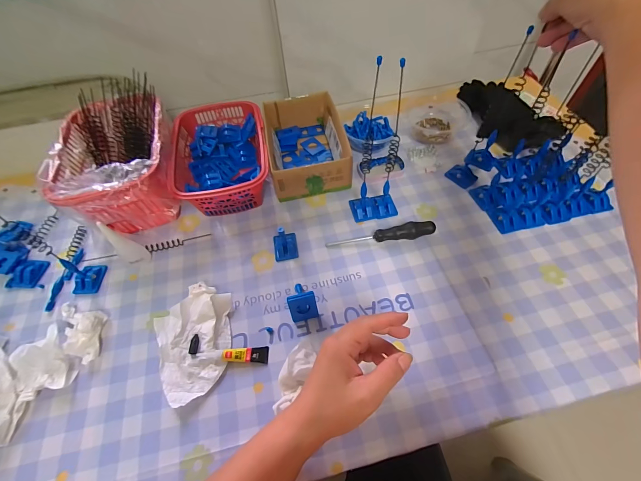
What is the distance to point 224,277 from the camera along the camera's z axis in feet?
1.415

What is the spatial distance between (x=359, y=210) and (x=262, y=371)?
0.267 m

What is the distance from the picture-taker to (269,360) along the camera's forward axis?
1.203 feet

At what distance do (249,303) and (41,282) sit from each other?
31.4cm

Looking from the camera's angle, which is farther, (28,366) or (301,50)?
(301,50)

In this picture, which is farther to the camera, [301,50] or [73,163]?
[301,50]

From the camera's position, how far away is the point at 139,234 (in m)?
0.473

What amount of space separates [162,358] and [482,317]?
0.402m

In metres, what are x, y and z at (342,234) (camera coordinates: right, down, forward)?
(0.034, -0.008, 0.459)

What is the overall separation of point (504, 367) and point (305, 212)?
1.108 ft

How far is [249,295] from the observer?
16.37 inches

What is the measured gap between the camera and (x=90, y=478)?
0.312m

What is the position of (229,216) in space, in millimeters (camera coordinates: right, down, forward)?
(-150, -39, 495)

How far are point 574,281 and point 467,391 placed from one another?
214 mm

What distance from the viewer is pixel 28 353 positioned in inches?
14.65

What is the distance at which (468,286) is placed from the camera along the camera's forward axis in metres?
0.402

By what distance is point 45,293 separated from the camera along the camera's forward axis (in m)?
0.432

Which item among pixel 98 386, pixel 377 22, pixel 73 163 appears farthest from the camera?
pixel 377 22

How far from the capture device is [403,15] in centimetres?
50.5

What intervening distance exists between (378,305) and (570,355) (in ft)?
0.737

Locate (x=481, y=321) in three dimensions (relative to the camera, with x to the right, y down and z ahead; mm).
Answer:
(202, 102, 375)

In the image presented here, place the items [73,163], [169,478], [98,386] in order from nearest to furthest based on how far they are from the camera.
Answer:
[169,478] < [98,386] < [73,163]

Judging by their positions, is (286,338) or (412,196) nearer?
(286,338)
